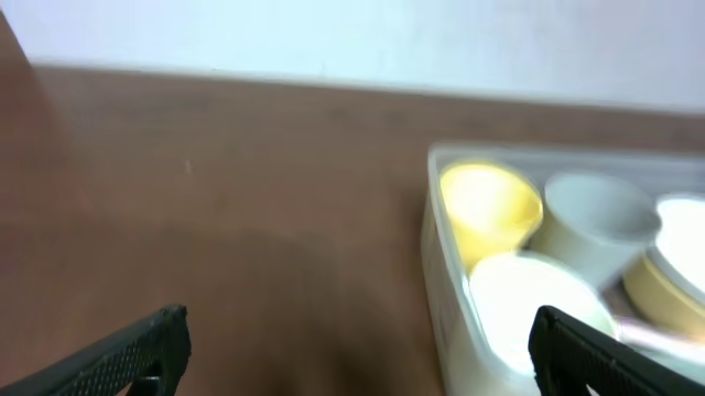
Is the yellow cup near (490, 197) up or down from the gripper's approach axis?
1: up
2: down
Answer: 2: down
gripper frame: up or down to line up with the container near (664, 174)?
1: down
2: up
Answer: 1: down
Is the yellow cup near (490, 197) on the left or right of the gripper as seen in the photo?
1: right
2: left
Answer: 1: right
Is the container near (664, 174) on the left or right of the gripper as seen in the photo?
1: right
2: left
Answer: 1: right
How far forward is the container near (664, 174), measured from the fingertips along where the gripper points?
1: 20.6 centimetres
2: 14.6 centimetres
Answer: 1: 20.6 centimetres
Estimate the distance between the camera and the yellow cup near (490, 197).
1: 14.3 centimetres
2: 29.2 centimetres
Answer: 2: 29.2 centimetres
